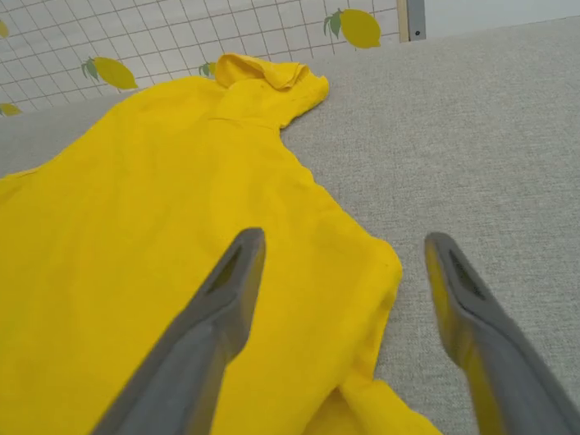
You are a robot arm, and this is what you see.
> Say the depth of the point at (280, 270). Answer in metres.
Estimated at 0.200m.
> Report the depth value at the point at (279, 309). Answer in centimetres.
18.4cm.
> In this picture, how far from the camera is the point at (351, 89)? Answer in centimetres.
32.1cm or so.
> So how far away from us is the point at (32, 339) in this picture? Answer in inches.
Looks like 8.1in.
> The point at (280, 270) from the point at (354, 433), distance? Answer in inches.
~3.2in
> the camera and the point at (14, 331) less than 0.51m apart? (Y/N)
Y
